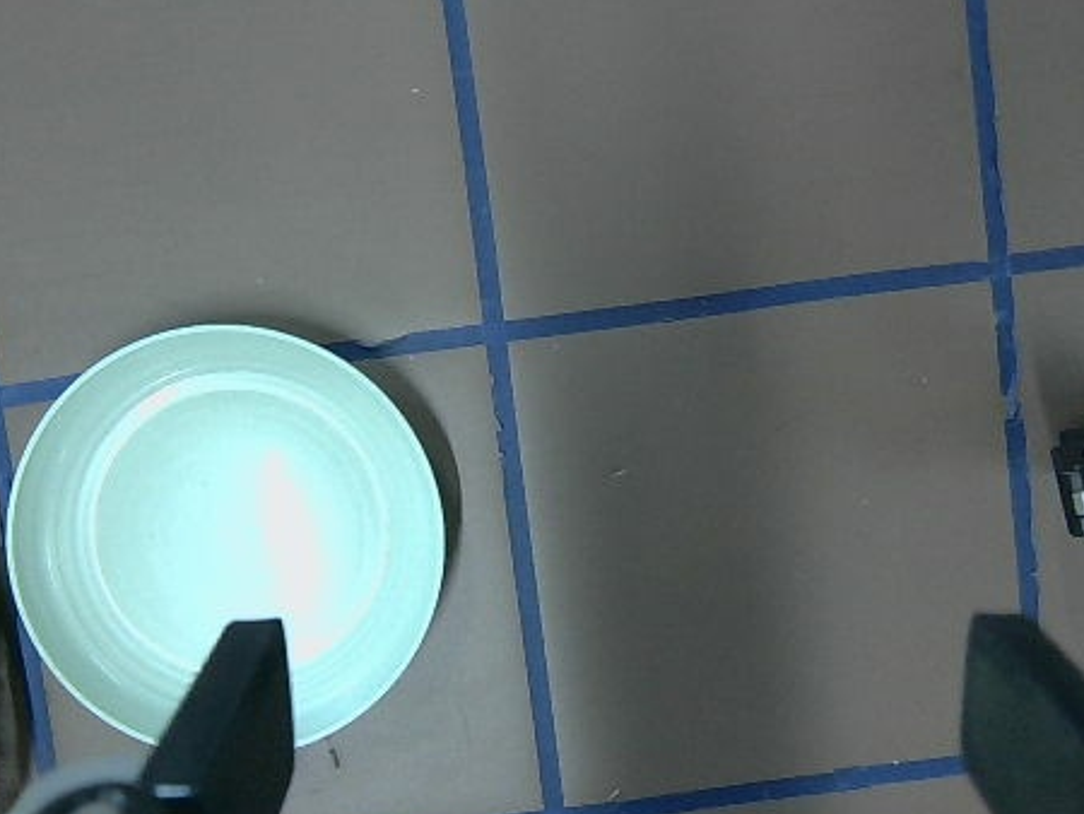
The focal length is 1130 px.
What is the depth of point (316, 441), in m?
0.518
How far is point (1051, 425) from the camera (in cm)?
53.2
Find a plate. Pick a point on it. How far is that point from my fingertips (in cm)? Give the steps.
Where the fingertips would meet: at (625, 642), depth ≈ 15.9 cm
Plate: at (222, 475), depth ≈ 52.0 cm
Forward = object depth − fingertip depth = 52.0 − 15.9 = 36.1 cm
Right of the fingertips ≈ -16.0 cm
Down from the fingertips ≈ 1.1 cm
Straight-line distance = √(forward² + right² + down²) = √(36.1² + (-16.0)² + 1.1²) = 39.5 cm
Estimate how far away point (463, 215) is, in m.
0.518
